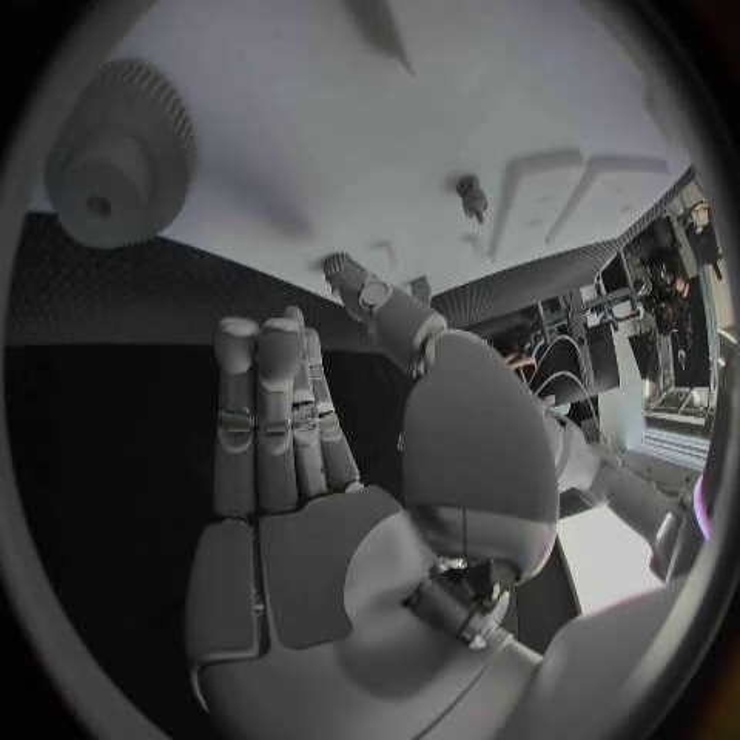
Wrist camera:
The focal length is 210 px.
How far away from the viewer does the point at (401, 173) sit? No need to be exact.
Answer: The point at (401, 173) is at a depth of 82 millimeters.
Depth reading at the point at (272, 289)? No need to be exact.
Answer: The distance between the lens and the point at (272, 289) is 154 millimeters.
Please report the distance between the lens and the point at (278, 190). No need to be exact.
Answer: Judging by eye, the point at (278, 190) is 75 millimeters from the camera.
Straight-line distance, the point at (415, 179) to the point at (441, 156)? No need to be exact.
Answer: The vector from the point at (415, 179) to the point at (441, 156) has a length of 17 millimeters.
Is the point at (441, 156) nearer than 180 millimeters to the camera or not?
Answer: Yes.
Quick one: the point at (491, 255) or the point at (247, 293), which is farther out from the camera?
Answer: Of the point at (247, 293) and the point at (491, 255), the more remote from the camera is the point at (491, 255).
